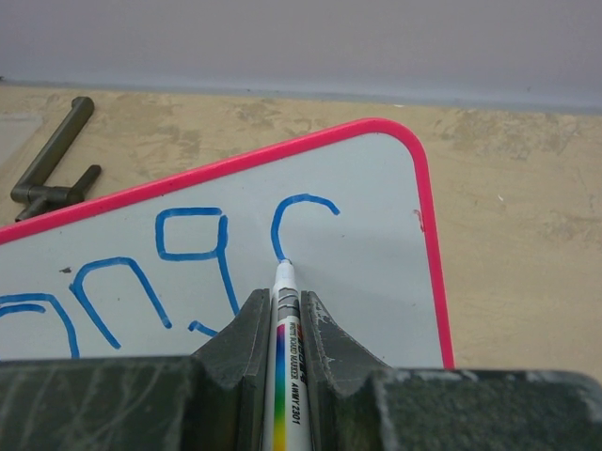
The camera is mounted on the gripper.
- What's the z-distance of point column 166, row 248 from the camera, in cm? Reply in plain English.
- Roughly 16.9 cm.
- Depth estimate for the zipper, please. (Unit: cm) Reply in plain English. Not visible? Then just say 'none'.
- none
